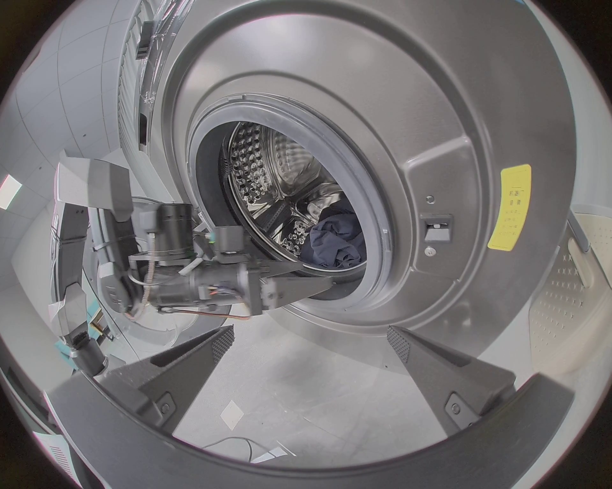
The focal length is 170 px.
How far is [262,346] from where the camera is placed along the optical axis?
615 millimetres

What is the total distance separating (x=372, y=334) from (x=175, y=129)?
0.45 metres

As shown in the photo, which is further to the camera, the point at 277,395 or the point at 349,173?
the point at 277,395

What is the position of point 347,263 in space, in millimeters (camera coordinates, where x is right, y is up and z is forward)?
(84, -39, 329)

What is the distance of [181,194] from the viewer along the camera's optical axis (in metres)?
0.31

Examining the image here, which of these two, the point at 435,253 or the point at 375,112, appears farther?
the point at 435,253

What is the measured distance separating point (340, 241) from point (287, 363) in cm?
48.2

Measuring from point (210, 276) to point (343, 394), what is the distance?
48.6cm

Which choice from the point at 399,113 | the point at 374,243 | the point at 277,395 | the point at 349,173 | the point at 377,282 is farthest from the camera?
the point at 277,395

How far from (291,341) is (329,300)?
1.437ft

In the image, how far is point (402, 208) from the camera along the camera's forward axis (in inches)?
4.16

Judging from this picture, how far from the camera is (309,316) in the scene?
35.1 cm

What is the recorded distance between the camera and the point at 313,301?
295 millimetres

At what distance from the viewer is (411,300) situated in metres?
0.16

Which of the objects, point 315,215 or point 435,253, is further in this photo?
point 315,215

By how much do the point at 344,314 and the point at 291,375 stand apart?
40.1cm

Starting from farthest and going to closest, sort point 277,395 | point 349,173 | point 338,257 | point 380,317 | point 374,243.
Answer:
point 277,395 > point 338,257 > point 380,317 > point 374,243 > point 349,173

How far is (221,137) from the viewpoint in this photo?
198mm

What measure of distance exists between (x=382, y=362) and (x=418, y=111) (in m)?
0.47

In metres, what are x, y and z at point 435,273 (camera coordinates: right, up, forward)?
(0.111, -0.025, 0.118)

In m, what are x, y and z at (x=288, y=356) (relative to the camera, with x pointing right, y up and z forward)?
(-0.064, -0.413, 0.536)

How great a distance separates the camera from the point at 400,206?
0.347ft

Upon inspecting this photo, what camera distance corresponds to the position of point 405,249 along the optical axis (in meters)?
0.12
